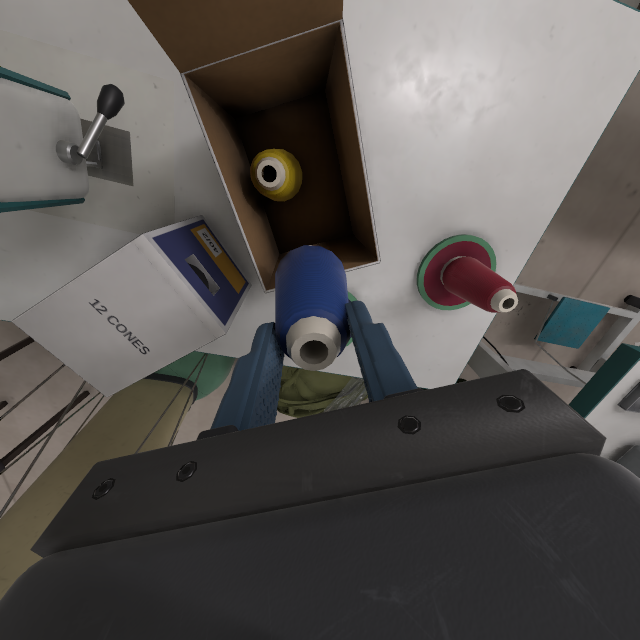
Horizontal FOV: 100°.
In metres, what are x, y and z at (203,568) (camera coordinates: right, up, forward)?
(-0.018, -0.039, 0.042)

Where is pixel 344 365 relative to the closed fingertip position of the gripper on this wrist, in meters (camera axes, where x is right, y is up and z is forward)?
(0.049, -0.080, 0.340)

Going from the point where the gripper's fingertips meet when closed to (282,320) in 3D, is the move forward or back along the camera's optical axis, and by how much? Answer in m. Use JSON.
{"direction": "back", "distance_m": 0.018}

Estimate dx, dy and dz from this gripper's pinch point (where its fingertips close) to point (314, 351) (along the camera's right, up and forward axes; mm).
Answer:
(1, -13, -10)

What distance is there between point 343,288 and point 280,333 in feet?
0.176

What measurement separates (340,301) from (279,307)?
33 millimetres

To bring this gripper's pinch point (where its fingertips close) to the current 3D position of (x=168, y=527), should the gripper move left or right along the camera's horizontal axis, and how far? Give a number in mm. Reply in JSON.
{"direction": "left", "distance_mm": 26}

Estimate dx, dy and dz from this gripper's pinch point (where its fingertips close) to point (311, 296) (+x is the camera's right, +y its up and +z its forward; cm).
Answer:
(-0.1, 1.6, -1.7)

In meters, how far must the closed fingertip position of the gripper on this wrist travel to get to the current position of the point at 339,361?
0.345

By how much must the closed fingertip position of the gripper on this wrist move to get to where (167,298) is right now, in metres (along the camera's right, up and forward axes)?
(-0.143, 0.025, 0.106)

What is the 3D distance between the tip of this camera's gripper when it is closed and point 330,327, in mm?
27

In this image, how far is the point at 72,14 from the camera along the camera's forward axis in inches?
10.74

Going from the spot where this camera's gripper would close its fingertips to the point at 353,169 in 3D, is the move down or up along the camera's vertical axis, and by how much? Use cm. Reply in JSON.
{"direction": "up", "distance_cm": 14.9}

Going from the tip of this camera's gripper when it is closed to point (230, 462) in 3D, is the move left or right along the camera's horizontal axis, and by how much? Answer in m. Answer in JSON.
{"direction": "left", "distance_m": 0.016}

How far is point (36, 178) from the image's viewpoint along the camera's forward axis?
0.219 metres

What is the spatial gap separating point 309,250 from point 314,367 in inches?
3.84

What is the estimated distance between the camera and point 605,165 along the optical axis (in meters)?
1.051

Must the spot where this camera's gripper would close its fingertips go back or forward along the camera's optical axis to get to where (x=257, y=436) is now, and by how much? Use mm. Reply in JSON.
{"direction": "back", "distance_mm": 89}

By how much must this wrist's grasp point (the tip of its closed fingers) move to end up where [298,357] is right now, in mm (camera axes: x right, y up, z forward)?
(-7, -14, -24)

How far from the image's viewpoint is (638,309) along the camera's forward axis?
1.265 m
